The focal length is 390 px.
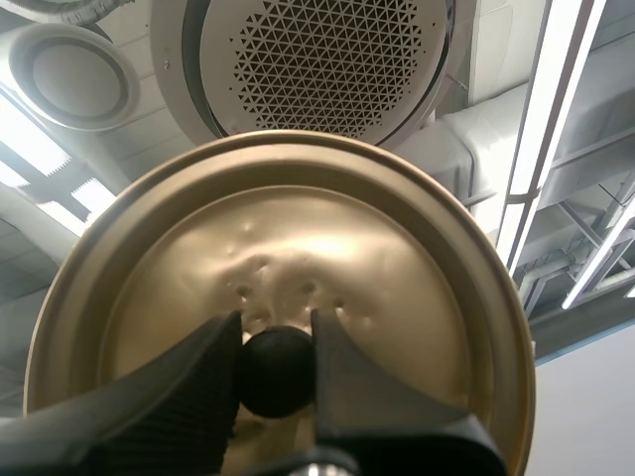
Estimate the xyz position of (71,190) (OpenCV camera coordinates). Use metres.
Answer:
(-0.929, -0.169, 1.407)

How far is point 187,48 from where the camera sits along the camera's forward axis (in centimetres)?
107.7

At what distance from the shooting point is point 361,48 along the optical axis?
1.247 meters

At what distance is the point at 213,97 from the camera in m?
1.208

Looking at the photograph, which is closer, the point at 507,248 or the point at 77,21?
the point at 77,21

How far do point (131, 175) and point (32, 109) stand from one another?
149.0 cm

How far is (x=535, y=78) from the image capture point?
165.6 cm

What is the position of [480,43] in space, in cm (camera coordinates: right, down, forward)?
(82.8, -102.9, 202.9)

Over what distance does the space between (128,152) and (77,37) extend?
61.74 inches

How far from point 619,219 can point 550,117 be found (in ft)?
8.699

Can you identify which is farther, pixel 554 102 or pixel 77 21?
pixel 554 102

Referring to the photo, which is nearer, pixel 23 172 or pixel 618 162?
pixel 23 172

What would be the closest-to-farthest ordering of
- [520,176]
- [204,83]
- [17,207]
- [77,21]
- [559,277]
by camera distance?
[77,21]
[204,83]
[17,207]
[520,176]
[559,277]

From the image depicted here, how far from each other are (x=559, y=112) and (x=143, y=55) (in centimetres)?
200.2

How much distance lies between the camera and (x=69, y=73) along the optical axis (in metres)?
1.110

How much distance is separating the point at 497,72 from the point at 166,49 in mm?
1912

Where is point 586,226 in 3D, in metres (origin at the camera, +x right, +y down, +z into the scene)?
(2.770, -0.108, 4.039)

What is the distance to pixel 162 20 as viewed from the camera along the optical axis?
1.010 metres

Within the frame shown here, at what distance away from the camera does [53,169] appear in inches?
52.18

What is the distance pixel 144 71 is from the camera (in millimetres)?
1929

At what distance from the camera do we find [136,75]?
119.2cm

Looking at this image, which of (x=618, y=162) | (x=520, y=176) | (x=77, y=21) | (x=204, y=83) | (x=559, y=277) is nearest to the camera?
(x=77, y=21)

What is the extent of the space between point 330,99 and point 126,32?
3.606ft
